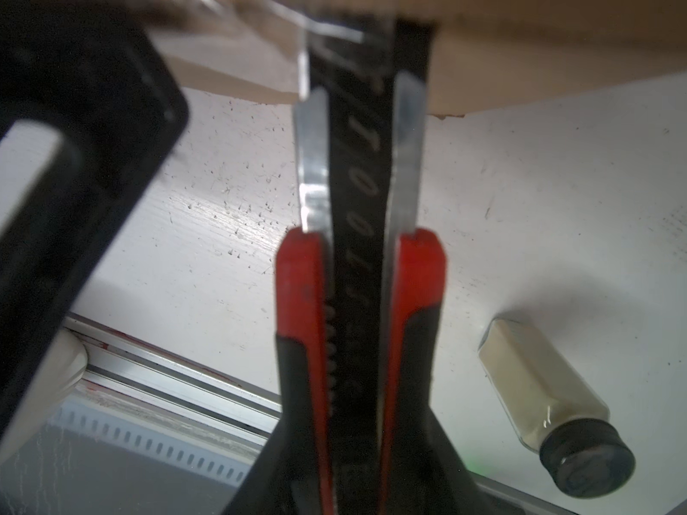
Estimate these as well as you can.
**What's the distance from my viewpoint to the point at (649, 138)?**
I'd estimate 18.4 cm.

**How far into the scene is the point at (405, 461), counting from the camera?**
Looks like 6.5 cm.

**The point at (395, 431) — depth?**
It's 6.5 cm away.

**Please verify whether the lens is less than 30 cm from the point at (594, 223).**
Yes

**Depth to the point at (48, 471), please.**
I'd say 33.7 cm.

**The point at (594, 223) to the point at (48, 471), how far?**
My estimate is 58.0 cm.

